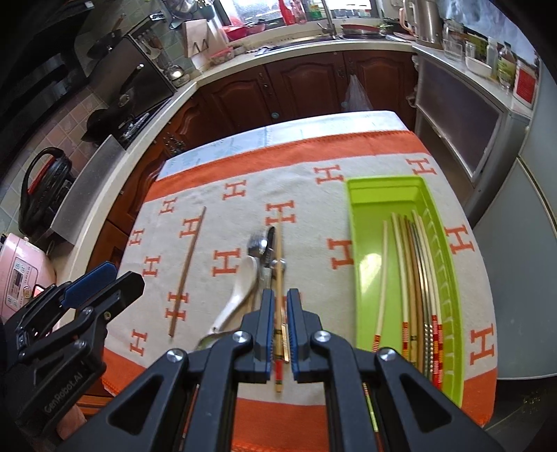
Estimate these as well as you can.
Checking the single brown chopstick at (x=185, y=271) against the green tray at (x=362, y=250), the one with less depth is the green tray.
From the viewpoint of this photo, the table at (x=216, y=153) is forty-nine centimetres away.
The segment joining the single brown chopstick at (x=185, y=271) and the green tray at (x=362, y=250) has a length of twenty-seven centimetres.
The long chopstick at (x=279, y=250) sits twenty-nine centimetres from the camera.
